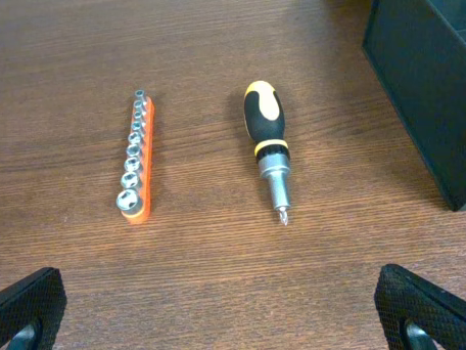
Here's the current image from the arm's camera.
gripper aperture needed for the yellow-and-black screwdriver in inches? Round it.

Approx. 1 in.

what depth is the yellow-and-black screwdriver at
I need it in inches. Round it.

Approx. 10 in.

